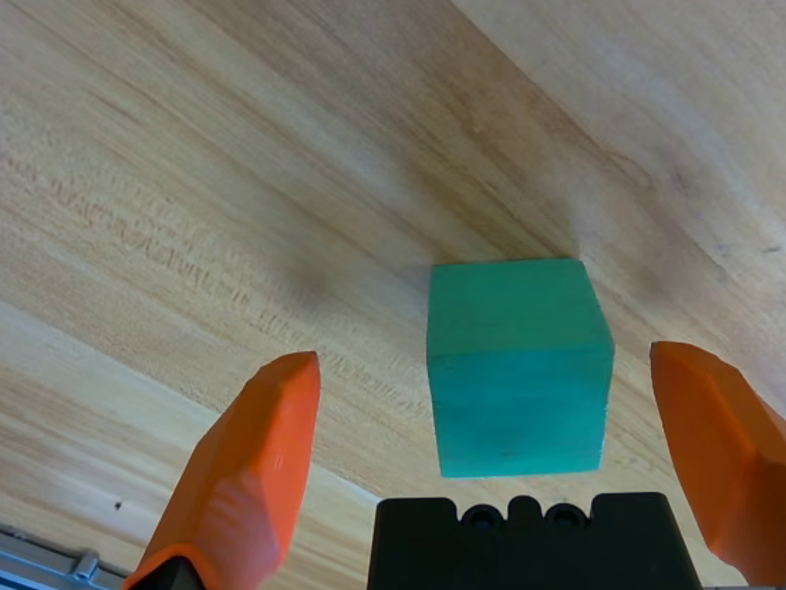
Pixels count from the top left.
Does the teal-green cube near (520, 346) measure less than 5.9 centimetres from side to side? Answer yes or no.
yes
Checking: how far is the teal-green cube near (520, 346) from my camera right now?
5 inches
